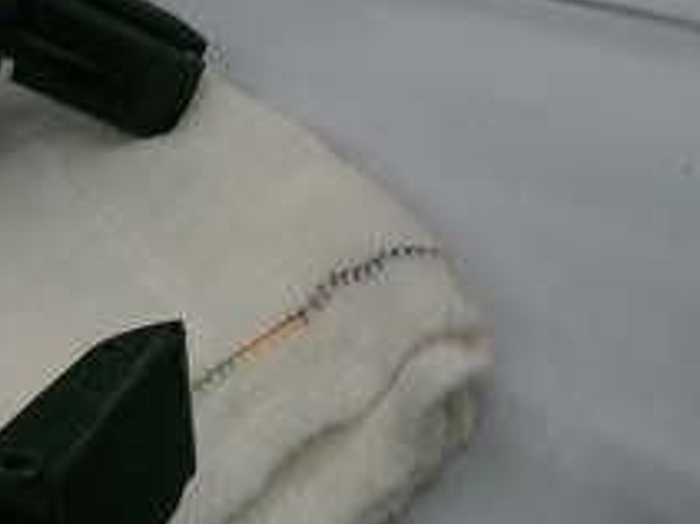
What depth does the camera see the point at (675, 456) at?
About 12.0 cm.
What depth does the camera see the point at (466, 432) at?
About 13.0 cm.
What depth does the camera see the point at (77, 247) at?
About 16.6 cm.
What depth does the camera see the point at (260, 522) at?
About 11.8 cm.
